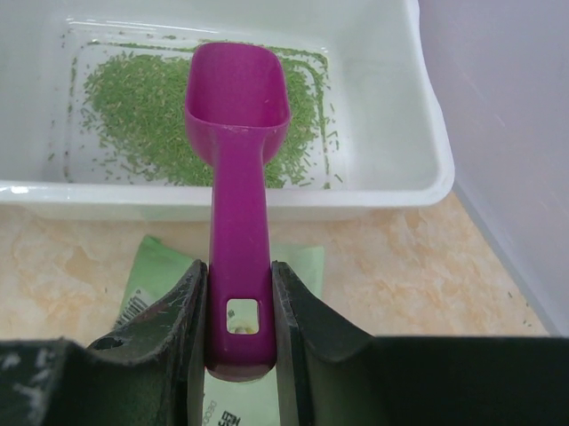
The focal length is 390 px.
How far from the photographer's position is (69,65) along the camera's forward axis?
17.04 inches

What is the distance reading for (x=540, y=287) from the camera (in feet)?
1.753

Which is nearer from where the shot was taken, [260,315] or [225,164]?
[260,315]

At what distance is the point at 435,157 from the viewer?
36.5 cm

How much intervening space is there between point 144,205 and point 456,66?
426 millimetres

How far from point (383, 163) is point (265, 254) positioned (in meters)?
0.336

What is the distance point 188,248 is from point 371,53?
31.6 centimetres

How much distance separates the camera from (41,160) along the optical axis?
39.3cm

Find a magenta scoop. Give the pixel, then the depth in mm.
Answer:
[239, 133], 185 mm

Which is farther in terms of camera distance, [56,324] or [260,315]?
[56,324]

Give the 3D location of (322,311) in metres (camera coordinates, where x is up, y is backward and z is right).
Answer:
(-0.024, -0.095, 0.009)

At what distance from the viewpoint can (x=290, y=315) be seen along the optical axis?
0.306 feet

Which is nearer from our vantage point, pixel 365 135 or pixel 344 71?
pixel 365 135

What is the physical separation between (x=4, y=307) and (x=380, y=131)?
0.435 metres

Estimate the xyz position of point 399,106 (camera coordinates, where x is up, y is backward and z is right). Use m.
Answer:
(0.114, -0.419, 0.122)

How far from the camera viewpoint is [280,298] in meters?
0.108

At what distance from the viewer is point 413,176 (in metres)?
0.390

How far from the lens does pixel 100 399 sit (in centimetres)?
4.1
